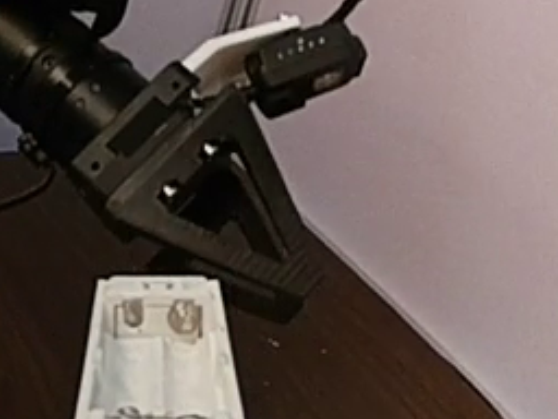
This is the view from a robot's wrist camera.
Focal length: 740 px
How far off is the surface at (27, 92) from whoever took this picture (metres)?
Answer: 0.310
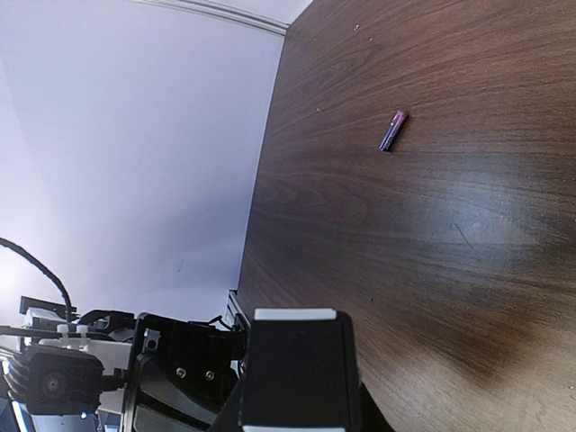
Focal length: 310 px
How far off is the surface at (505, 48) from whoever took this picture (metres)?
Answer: 0.165
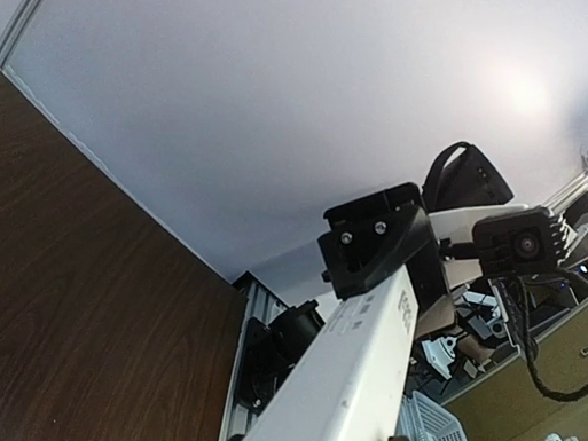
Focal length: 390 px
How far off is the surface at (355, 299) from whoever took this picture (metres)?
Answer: 0.157
